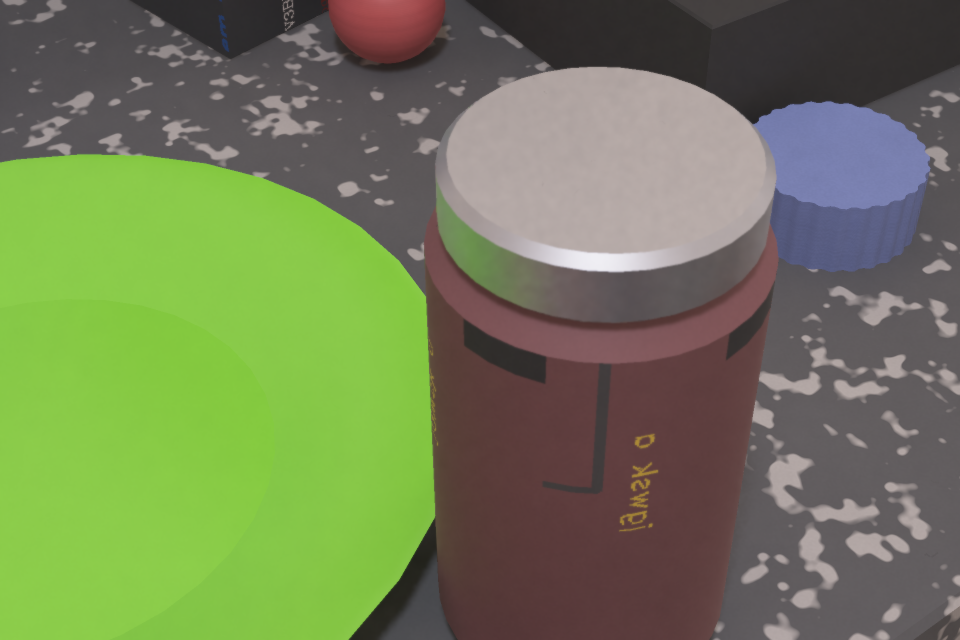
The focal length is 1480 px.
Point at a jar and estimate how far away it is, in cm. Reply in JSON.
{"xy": [594, 353], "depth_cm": 24.9}
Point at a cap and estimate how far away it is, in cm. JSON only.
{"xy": [843, 185], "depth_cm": 42.1}
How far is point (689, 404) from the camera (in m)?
0.260
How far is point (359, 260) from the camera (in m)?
0.404
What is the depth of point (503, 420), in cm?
26.6
